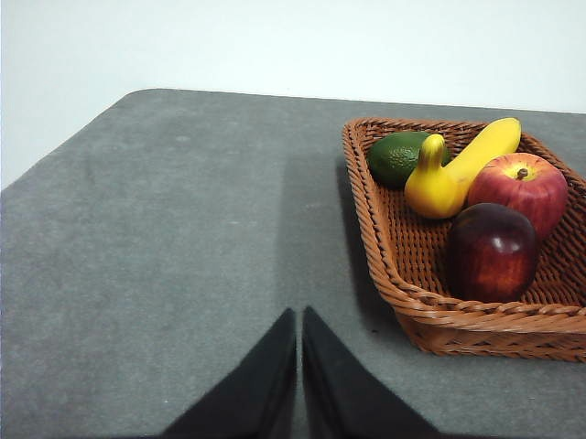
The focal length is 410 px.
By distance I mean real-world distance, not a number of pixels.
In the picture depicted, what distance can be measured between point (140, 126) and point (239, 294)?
13.95 inches

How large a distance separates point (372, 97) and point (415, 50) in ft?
0.32

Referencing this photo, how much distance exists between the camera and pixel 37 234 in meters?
0.34

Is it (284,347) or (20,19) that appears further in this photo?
(20,19)

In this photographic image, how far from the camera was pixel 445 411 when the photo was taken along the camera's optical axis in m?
0.23

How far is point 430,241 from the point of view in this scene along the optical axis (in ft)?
1.16

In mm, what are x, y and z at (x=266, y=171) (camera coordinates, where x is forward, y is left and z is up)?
(463, 37, 54)

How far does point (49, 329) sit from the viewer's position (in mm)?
261

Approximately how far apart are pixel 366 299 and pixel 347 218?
0.355 ft

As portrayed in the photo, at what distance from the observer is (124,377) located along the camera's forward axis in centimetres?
23.6

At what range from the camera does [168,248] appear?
1.105 ft

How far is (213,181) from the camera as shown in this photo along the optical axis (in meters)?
0.44

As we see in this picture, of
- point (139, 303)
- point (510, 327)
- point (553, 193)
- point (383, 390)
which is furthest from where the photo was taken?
point (553, 193)

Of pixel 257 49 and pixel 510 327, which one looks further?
pixel 257 49

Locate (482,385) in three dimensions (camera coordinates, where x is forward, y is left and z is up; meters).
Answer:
(0.245, -0.107, -0.097)

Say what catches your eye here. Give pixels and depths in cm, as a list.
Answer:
- red apple (519, 189): 30.7 cm
- banana (485, 147): 38.4 cm
- plum (492, 252): 26.0 cm
- dark green avocado (398, 158): 39.9 cm
- yellow gourd-shaped squash (438, 182): 32.9 cm

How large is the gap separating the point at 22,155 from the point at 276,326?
0.82 m

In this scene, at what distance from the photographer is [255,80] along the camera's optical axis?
68.8 centimetres
